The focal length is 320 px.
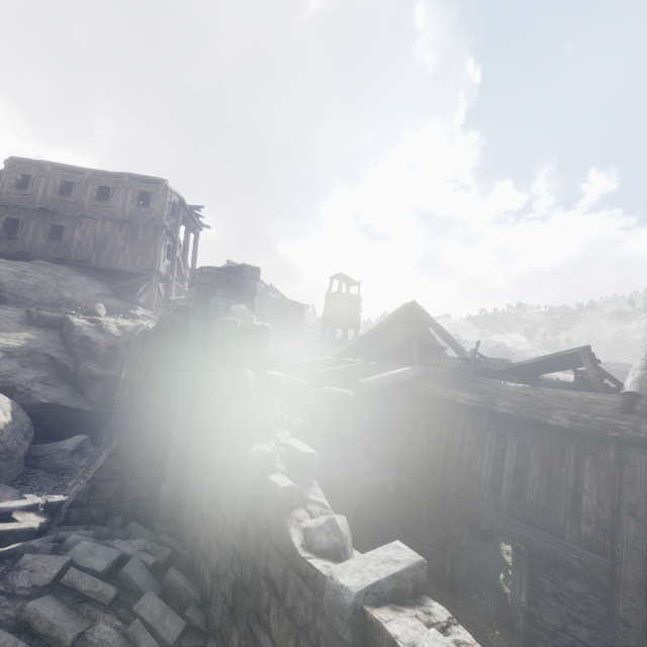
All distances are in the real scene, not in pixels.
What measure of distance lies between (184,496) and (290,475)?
327 centimetres

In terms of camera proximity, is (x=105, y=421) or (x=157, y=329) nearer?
(x=157, y=329)

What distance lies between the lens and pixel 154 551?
5.29 metres

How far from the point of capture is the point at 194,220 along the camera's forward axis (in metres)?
24.7

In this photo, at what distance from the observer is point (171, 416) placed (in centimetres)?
662

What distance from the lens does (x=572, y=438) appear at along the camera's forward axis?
6504 millimetres

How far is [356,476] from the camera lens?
318 inches

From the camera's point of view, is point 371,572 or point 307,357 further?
point 307,357

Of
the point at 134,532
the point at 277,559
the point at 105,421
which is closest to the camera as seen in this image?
the point at 277,559

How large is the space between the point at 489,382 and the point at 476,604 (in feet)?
16.2

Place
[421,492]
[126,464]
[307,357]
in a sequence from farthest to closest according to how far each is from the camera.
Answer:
1. [307,357]
2. [421,492]
3. [126,464]

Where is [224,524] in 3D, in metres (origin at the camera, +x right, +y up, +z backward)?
(-1.37, -2.78, -4.48)

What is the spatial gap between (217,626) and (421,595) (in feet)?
10.3

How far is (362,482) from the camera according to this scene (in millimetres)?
8500

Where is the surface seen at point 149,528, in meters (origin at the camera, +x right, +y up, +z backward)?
(-3.41, -4.00, -6.33)

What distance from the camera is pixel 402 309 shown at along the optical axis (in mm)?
15867

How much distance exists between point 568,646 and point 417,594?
6.18m

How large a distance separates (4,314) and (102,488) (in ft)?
36.3

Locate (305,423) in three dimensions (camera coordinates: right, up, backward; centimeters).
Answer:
(-54, -306, -993)

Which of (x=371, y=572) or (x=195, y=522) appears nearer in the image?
(x=371, y=572)

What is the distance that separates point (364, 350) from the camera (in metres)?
12.8

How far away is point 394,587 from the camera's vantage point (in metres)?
2.49

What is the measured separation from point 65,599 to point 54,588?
24 cm
